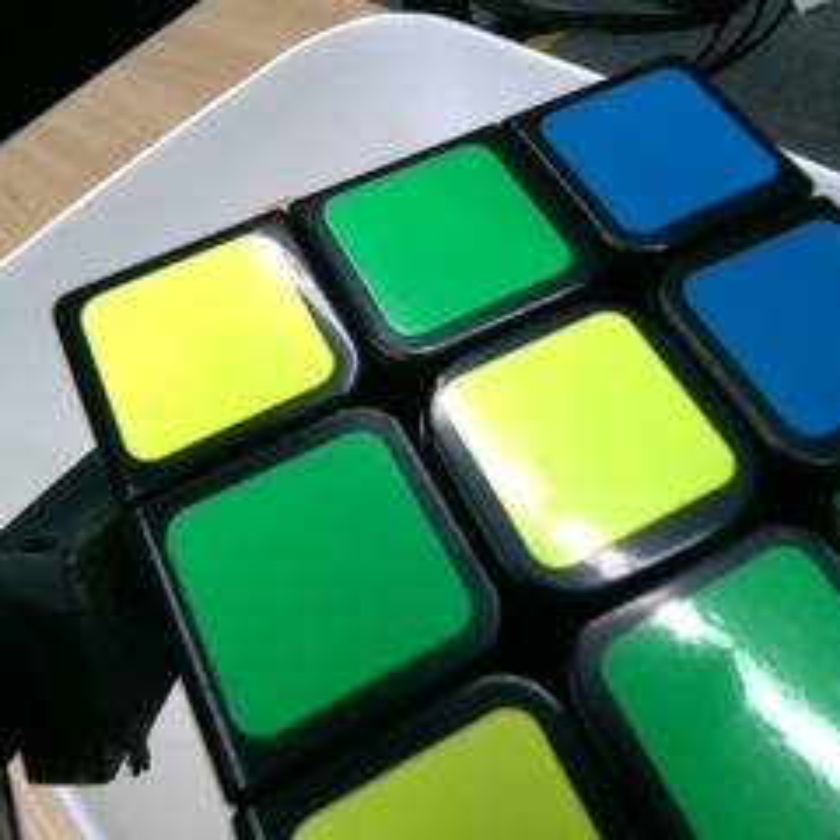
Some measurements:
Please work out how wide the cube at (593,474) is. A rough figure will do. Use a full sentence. The cube at (593,474) has a width of 2 cm.
